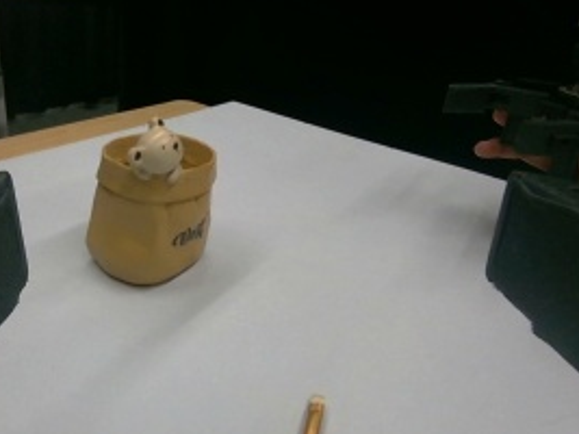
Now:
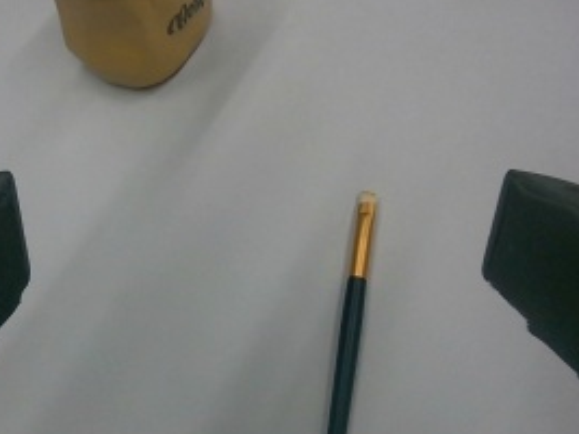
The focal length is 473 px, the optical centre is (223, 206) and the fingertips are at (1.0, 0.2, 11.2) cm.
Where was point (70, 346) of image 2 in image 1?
out of view
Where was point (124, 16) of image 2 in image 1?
[146, 219]
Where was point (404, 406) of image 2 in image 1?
out of view
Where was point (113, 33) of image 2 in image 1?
[132, 231]
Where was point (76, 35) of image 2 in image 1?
[99, 231]
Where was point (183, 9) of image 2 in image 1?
[187, 231]
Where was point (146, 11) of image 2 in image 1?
[162, 221]
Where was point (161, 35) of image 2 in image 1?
[167, 243]
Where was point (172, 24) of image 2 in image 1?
[177, 239]
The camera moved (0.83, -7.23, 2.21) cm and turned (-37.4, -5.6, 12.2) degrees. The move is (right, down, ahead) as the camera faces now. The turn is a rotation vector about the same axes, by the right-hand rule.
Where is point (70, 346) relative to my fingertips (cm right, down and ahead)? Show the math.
Match in image 1: out of view, so can't triangulate
Estimated depth ~ 20.0 cm
Right of the camera = (x - centre x) * depth / focal length = (70 - 223) * 20.0 / 473 = -6.5 cm
Down from the camera = (y - centre y) * depth / focal length = (346 - 206) * 20.0 / 473 = 5.9 cm
From the fingertips = (right, down, depth) - fingertips = (-6.5, 5.9, 20.0) - (1.0, 0.2, 11.2) = (-7.5, 5.7, 8.8) cm
If I closed now, would that point be between the fingertips? no
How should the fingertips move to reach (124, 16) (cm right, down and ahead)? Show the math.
Match in image 1: (146, 219)
Lens distortion: small
Without the rotation = (146, 219) rotated by (37.4, 5.6, -12.2) degrees = (150, -114)
Shift in y = -114 - 16 = -130 px
Pixels from centre = -114 - 206 = -320 px
Depth = (focal length * move down - pixels from centre * move ahead) / shift = (473 * (-7.23) - (-320) * 2.21) / (-130) = (-3419.79 - (-707.2)) / (-130) = -2712.59 / (-130) = 20.9 cm
Right of the camera = (x - centre x) * depth / focal length = (124 - 223) * 20.9 / 473 = -4.4 cm
Down from the camera = (y - centre y) * depth / focal length = (16 - 206) * 20.9 / 473 = -8.4 cm
From the fingertips = (right, down, depth) - fingertips = (-4.4, -8.4, 20.9) - (1.0, 0.2, 11.2) = (-5.4, -8.6, 9.7) cm
If I closed now, would that point be between the fingertips? no
